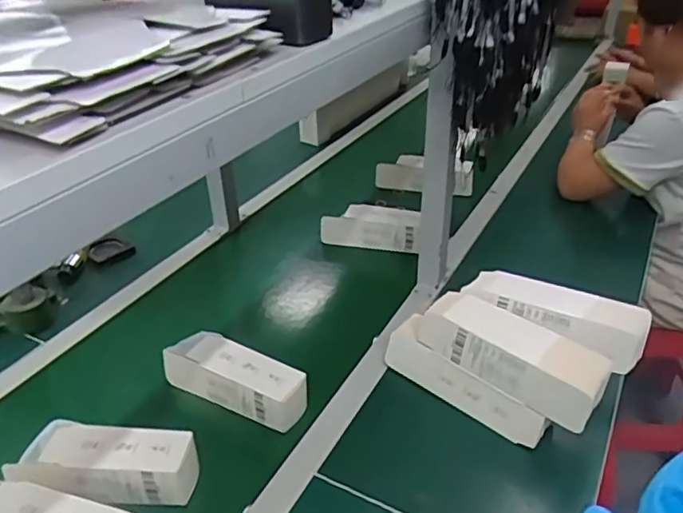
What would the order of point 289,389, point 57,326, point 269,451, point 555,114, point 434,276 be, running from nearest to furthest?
point 289,389
point 269,451
point 57,326
point 434,276
point 555,114

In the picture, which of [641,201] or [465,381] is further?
[641,201]

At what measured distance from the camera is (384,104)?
174.3cm

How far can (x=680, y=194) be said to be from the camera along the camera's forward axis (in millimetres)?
1188

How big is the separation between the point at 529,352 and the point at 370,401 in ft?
0.830

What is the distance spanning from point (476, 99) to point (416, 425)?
0.450 m

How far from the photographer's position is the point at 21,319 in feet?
3.143

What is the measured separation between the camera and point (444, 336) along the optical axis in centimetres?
78.1

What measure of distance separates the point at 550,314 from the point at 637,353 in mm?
116

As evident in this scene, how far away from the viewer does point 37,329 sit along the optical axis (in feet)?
3.186

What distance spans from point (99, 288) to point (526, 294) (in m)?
0.769

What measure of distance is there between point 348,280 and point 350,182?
0.310 meters

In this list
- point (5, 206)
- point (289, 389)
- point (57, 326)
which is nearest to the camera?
point (5, 206)

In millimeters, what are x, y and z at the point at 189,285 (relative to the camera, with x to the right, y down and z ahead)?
(-319, 61, 1238)

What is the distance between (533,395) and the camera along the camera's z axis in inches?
27.83

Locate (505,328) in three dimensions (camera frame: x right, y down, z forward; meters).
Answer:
(0.209, 0.091, 0.751)

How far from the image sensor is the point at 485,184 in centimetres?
128.6

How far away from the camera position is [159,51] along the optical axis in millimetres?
433

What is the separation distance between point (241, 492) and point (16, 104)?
64.6 centimetres

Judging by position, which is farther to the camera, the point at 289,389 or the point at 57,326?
the point at 57,326

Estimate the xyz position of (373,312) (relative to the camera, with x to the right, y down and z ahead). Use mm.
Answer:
(65, 113, 1186)

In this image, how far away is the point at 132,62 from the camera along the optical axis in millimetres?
411

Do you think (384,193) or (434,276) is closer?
(434,276)
